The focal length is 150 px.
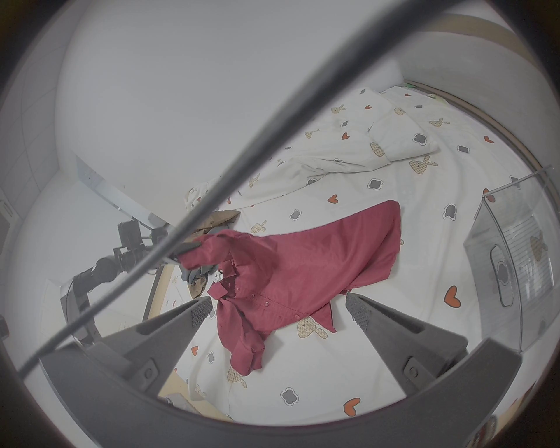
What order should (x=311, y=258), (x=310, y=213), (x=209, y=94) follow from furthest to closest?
(x=209, y=94) > (x=310, y=213) > (x=311, y=258)

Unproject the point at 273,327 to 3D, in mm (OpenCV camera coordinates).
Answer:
(-15, 261, 336)

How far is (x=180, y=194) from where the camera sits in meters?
1.498

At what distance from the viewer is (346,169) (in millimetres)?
471

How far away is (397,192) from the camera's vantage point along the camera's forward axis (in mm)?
342

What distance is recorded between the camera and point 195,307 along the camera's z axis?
71mm

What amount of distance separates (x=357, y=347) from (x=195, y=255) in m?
0.401

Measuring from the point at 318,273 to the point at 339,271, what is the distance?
1.99 inches

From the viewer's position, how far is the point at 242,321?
0.369m

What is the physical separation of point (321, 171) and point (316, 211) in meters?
0.169

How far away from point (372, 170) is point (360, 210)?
157 millimetres

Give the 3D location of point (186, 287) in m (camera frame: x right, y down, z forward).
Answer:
(-0.540, 0.368, 0.755)

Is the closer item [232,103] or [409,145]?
[409,145]

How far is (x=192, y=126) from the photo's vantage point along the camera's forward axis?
91.5cm

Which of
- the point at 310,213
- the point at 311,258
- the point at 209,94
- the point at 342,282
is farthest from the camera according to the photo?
the point at 209,94

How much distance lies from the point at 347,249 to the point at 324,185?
0.288 meters

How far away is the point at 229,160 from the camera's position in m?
1.138

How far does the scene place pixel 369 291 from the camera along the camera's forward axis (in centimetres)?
27.4

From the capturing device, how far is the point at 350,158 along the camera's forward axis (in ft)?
1.470

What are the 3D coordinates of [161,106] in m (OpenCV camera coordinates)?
(-0.878, -0.873, 0.757)

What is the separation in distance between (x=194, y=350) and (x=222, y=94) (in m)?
1.385

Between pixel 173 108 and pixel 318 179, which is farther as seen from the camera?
pixel 173 108

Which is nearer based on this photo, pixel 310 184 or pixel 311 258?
pixel 311 258
